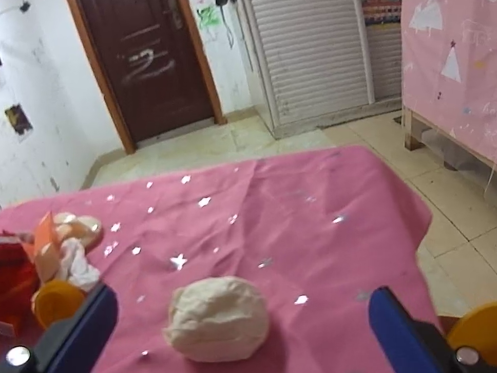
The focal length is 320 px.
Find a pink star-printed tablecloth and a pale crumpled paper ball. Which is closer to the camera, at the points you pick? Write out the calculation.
Pink star-printed tablecloth: at (289, 201), depth ≈ 26.4 cm
Pale crumpled paper ball: at (220, 319), depth ≈ 15.2 cm
Depths: 15.2 < 26.4
Closer: pale crumpled paper ball
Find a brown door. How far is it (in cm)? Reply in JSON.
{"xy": [140, 36], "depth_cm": 218.9}
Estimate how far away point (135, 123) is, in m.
2.561
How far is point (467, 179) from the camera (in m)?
1.275
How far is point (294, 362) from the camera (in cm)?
15.0
